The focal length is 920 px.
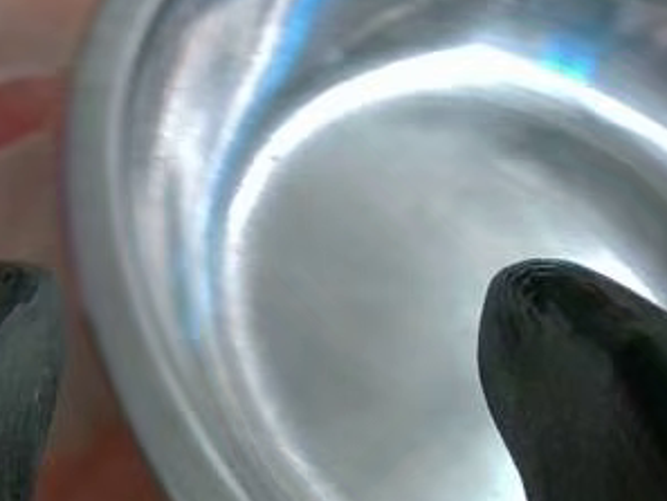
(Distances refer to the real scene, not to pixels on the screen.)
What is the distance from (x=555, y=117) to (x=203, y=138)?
0.284 feet

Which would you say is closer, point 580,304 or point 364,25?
point 580,304

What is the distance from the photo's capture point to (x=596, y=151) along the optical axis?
0.686 feet

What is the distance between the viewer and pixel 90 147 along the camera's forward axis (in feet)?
0.42

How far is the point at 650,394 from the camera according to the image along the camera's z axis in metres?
0.08

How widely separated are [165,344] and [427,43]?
0.11 m

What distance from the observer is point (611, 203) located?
0.686 feet

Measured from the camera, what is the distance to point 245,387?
158mm

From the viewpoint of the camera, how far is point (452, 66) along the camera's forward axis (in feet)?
0.66

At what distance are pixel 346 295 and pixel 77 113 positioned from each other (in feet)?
0.22

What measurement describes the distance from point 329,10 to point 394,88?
26 mm

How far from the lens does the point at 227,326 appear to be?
0.16 meters

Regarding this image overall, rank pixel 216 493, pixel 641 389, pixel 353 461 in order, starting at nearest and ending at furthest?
pixel 641 389, pixel 216 493, pixel 353 461

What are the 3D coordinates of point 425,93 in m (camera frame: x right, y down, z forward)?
(0.019, -0.034, 0.199)

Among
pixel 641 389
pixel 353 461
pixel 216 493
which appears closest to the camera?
pixel 641 389

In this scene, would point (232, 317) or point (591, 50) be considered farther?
point (591, 50)

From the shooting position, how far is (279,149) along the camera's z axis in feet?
0.59

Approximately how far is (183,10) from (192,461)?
77 mm

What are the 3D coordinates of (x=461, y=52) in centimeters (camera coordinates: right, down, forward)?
(2.7, -4.2, 19.9)

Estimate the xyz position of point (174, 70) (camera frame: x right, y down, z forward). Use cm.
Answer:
(-2.7, -3.0, 14.9)

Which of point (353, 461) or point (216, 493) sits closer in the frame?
point (216, 493)

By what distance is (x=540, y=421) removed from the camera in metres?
0.10

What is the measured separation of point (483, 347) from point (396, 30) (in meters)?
0.09
